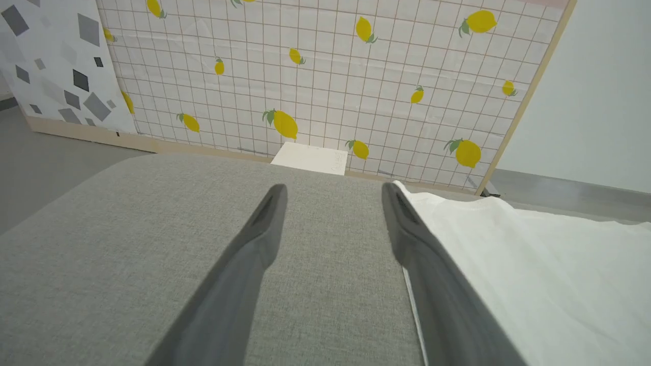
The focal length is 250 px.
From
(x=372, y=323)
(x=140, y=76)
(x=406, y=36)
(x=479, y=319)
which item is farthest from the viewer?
(x=140, y=76)

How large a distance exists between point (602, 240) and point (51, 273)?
1.722 feet

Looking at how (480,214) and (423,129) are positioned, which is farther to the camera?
(423,129)

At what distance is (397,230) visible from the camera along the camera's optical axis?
9.7cm

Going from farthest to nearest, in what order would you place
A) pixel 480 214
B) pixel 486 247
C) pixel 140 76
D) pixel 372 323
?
pixel 140 76, pixel 480 214, pixel 486 247, pixel 372 323

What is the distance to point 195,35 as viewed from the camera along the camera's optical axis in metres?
0.724

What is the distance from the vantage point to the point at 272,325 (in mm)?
163

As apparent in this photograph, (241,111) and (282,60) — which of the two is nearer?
(282,60)

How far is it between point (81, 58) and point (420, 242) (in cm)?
118.6

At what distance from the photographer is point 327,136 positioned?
846 millimetres

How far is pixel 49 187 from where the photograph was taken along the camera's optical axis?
2.489 ft

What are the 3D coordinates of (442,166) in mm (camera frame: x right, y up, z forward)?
(397, 29, 837)

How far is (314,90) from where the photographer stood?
76.5 cm

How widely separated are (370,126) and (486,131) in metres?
0.350

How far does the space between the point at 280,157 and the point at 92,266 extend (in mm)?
618

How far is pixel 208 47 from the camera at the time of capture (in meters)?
0.740

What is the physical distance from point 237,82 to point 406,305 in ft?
2.608

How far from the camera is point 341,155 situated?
83.5 centimetres

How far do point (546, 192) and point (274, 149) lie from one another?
3.761ft

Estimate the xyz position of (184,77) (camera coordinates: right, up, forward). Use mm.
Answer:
(-453, 319, 802)

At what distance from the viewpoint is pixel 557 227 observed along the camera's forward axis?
0.272 metres

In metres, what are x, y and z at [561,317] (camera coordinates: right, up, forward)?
(0.179, -0.108, 0.178)

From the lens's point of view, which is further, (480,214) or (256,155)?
(256,155)
